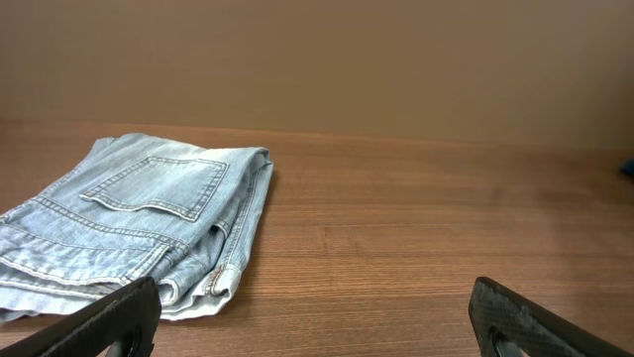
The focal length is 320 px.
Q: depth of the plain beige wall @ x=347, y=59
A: roughly 21.9 inches
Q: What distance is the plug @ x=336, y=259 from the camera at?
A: This image doesn't seem to have a plug in it.
